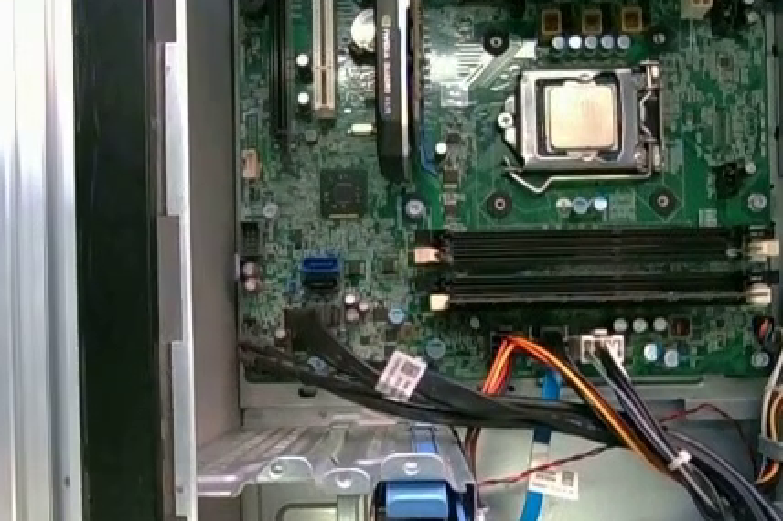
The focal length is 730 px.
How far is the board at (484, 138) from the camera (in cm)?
33.5
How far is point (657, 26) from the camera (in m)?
0.330
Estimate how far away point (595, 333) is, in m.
0.311
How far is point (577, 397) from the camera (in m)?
0.294
